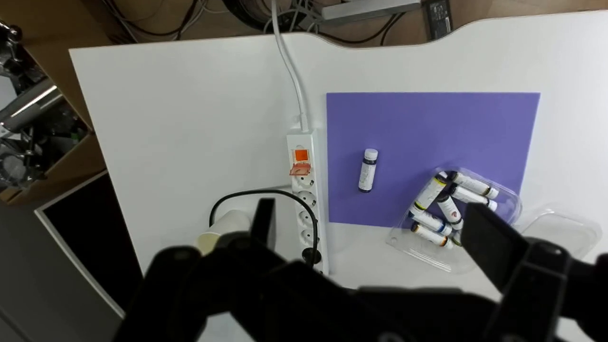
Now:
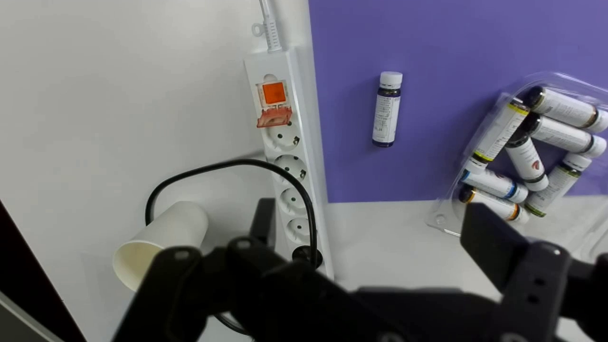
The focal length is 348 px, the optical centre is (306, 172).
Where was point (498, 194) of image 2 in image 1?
[433, 229]
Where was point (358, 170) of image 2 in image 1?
[349, 204]
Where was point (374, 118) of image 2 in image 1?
[360, 175]
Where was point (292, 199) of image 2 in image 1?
[306, 217]
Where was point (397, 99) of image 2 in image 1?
[373, 166]
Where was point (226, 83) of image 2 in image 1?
[273, 143]
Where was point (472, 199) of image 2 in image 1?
[417, 230]
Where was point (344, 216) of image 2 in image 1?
[338, 231]
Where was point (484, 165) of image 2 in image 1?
[422, 211]
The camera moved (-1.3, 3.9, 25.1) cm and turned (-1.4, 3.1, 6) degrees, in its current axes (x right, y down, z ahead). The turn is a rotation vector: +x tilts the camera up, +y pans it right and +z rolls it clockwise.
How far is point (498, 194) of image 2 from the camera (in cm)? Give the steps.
Match in image 1: (433, 229)
Lens distortion: small
With the camera's turn undone = (433, 229) rotated by (1.4, -3.1, -6) degrees = (416, 207)
Disparity in x = 416 - 498 = -82 px
Pixels from centre = 416 - 306 = 110 px
Depth = (focal length * move right - pixels from centre * move ahead) / disparity = (348 * (-1.3) - 110 * 25.1) / (-82) = (-452.4 - 2761) / (-82) = -3213.4 / (-82) = 39.2 cm
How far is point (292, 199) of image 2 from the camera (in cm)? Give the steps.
Match in image 1: (306, 217)
Lens distortion: small
With the camera's turn undone = (306, 217) rotated by (1.4, -3.1, -6) degrees = (291, 209)
Disparity in y = 209 - 199 = 10 px
Pixels from centre = 209 - 172 = 37 px
Depth = (focal length * move down - pixels from centre * move ahead) / disparity = (348 * 3.9 - 37 * 25.1) / 10 = (1357.2 - 928.7) / 10 = 428.5 / 10 = 42.9 cm
